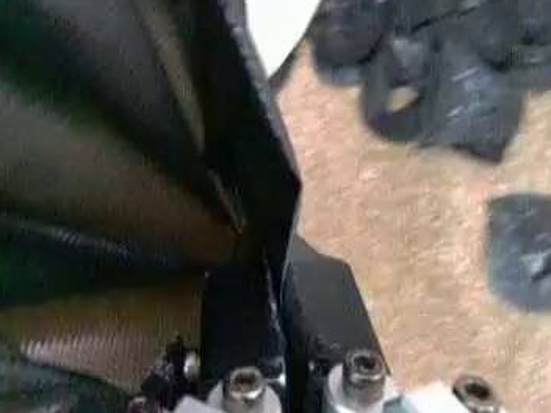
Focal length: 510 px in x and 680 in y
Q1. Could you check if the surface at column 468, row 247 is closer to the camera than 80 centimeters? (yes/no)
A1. yes

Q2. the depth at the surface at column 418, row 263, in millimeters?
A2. Its depth is about 381 millimeters.

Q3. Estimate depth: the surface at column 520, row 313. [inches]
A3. Looks like 13.9 inches.

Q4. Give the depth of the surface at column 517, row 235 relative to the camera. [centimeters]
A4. Its depth is about 36.9 centimeters.

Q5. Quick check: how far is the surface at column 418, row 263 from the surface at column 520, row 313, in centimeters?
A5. approx 6.8 centimeters

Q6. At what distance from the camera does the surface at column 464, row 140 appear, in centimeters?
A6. 39.7 centimeters or so.

